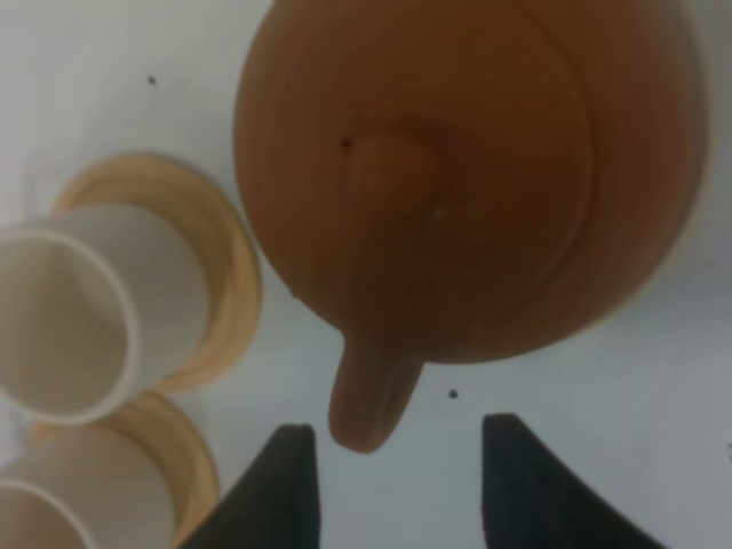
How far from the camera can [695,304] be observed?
0.535 feet

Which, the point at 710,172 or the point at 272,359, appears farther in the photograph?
the point at 272,359

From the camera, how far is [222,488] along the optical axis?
0.219 meters

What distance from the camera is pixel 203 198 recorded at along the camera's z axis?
0.190m

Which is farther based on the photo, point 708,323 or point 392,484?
point 392,484

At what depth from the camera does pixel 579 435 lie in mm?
179

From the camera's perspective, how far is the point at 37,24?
0.667ft

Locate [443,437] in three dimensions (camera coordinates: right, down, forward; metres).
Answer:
(0.022, 0.044, 0.192)

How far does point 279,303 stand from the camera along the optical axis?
19.7cm

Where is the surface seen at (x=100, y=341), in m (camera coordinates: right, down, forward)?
(-0.075, 0.018, 0.198)

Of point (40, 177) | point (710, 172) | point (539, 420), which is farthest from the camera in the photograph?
point (40, 177)

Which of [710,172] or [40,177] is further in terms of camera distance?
[40,177]

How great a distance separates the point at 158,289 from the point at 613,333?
4.44 inches

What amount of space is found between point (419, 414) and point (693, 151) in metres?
0.096

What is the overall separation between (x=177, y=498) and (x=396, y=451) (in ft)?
0.239

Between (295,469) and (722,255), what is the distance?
11.4cm

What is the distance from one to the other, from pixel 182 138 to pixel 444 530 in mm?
133

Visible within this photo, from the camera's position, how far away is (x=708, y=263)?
16.0 centimetres

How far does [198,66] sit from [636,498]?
162mm

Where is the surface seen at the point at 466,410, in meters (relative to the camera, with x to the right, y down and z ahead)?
(0.028, 0.036, 0.188)

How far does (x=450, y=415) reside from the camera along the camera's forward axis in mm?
190

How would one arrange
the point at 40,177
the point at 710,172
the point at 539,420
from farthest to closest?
the point at 40,177 → the point at 539,420 → the point at 710,172

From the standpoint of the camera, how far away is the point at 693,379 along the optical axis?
0.167 meters
